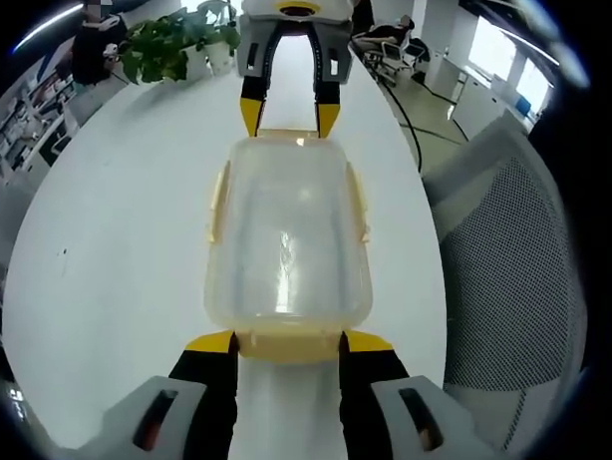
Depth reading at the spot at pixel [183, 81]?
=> It's 43.9 cm away.
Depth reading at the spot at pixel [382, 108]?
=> Roughly 39.4 cm from the viewpoint.
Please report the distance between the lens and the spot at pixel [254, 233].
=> Maybe 18.6 cm.
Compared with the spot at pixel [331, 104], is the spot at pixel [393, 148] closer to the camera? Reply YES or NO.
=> NO
